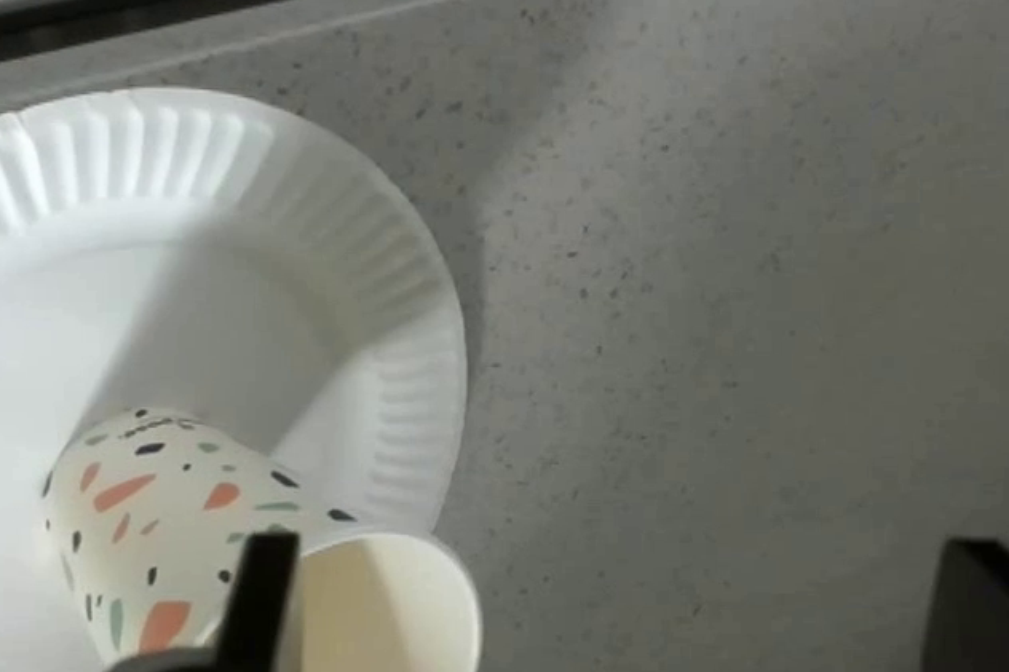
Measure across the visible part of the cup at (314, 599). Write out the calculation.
Actual size ≈ 12.7 cm
Edges: (43, 499), (478, 660)
Size in the image = sqrt((478 - 43)^2 + (660 - 499)^2) = 464 px
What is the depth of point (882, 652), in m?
0.705
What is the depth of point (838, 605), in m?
0.647
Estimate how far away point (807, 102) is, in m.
0.452
